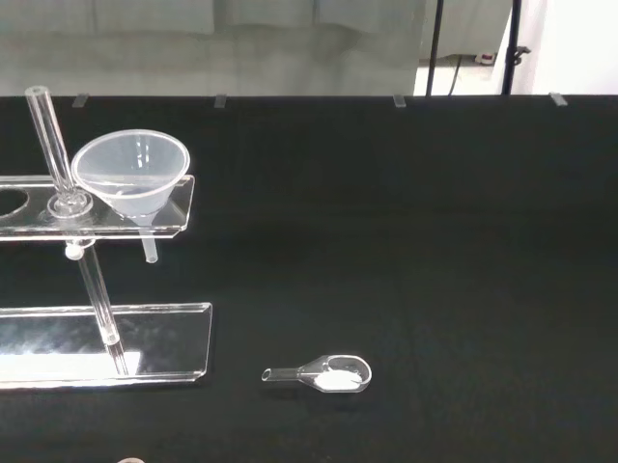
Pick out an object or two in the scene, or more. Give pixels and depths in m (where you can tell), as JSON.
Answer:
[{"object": "glass weighing funnel", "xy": [324, 373]}, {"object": "stand", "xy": [97, 339], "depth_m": 0.618}]

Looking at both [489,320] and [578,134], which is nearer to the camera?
[489,320]

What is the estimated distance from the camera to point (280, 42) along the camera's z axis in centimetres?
120.6

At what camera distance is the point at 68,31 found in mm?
1181

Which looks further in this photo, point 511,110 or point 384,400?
point 511,110

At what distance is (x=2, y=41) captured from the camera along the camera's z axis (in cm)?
118.9

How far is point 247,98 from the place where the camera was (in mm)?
1030

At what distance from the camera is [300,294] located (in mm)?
676

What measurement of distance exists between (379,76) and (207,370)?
857mm

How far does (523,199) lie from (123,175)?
564mm

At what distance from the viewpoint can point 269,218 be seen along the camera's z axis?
0.780 meters

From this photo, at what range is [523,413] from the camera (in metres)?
0.568

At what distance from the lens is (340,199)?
818 millimetres

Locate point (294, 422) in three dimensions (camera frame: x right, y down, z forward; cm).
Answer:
(-1.6, 17.8, 55.1)

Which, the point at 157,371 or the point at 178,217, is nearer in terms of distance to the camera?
the point at 178,217

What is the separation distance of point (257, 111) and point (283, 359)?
20.49 inches

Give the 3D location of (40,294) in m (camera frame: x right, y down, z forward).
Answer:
(-0.303, 0.070, 0.664)

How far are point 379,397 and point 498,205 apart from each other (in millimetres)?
368
